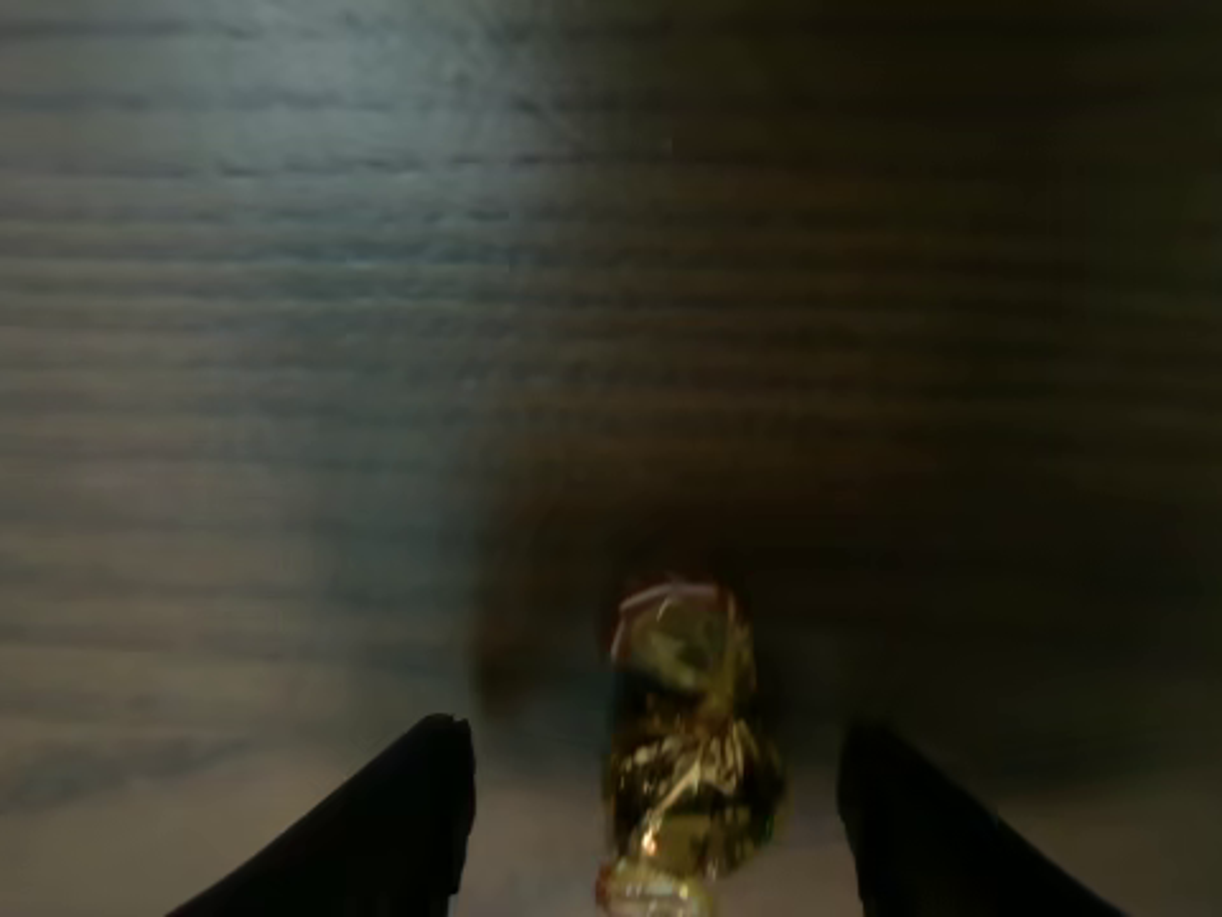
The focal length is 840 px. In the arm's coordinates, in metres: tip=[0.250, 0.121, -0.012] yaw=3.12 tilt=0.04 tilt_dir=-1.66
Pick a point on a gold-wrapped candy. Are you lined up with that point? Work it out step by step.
Gold-wrapped candy: at (681, 742)
Where the gripper would land: (670, 722)
Gap right in the picture ~ 0.002 m
Gap up in the picture ~ 0.005 m (measured parallel to the ground, though from here the point appears below the landing spot)
Picture right, in the arm's axes = (cos(yaw), sin(yaw)) = (cos(3.12), sin(3.12)) = (-1.000, 0.022)
Picture up, in the arm's axes = (-sin(yaw), cos(yaw)) = (-0.022, -1.000)
Move = gap right * picture right + gap up * picture up = 0.002 * (-1.000, 0.022) + 0.005 * (-0.022, -1.000) = (-0.002, -0.005) m
New position = tip + move = (0.250, 0.121) + (-0.002, -0.005) = (0.248, 0.116) m
Distance to move = sqrt((-0.002)**2 + (-0.005)**2) = 0.005 m
Lined up (within 0.02 m)? 0.005 < 0.02, so yes
